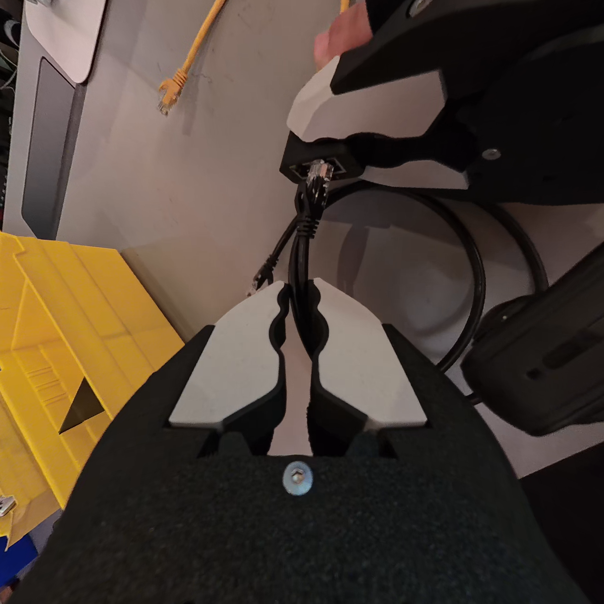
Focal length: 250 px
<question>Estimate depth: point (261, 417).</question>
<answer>The camera is 0.069m from point (261, 417).</answer>
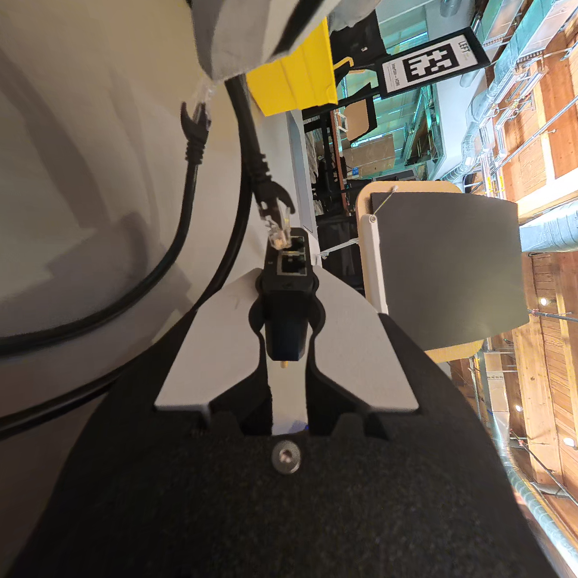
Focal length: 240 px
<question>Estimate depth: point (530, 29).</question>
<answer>The camera is 2.706m from point (530, 29).</answer>
